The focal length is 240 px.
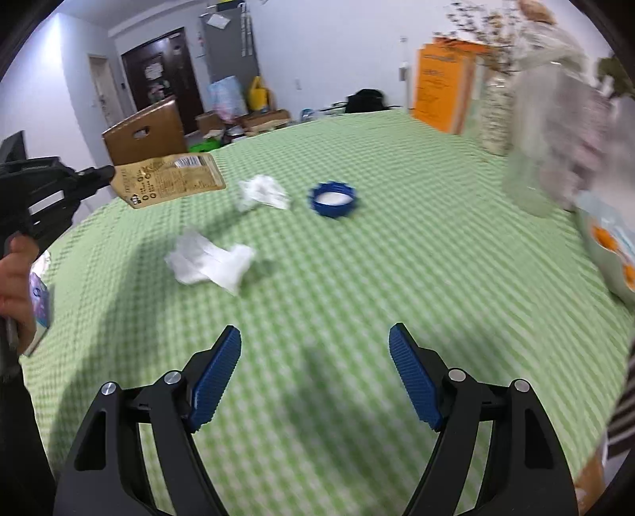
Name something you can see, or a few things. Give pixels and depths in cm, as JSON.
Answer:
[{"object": "wooden chair", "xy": [144, 136], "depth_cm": 78.5}, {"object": "crumpled white tissue", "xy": [210, 262], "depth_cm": 23.3}, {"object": "blue bottle cap", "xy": [333, 198], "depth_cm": 28.0}]

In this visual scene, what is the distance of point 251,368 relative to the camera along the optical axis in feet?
0.550

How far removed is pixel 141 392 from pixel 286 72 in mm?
2075

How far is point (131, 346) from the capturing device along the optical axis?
182mm

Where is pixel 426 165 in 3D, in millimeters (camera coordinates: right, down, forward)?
(177, -156, 340)

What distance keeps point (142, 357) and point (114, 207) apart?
42.8cm

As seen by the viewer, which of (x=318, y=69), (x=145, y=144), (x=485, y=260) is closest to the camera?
(x=485, y=260)

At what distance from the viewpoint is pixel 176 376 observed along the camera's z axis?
68mm

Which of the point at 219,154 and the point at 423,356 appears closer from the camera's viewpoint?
the point at 423,356

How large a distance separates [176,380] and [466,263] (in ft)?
0.800

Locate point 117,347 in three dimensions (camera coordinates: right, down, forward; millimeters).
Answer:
(-206, 87, 181)

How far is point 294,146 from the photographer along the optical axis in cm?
43.3

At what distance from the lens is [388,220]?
0.260 m

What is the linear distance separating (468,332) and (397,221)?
0.466ft

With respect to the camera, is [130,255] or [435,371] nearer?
[435,371]

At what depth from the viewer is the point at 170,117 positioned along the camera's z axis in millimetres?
794

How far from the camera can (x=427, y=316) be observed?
180 mm

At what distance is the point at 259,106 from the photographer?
6.963ft
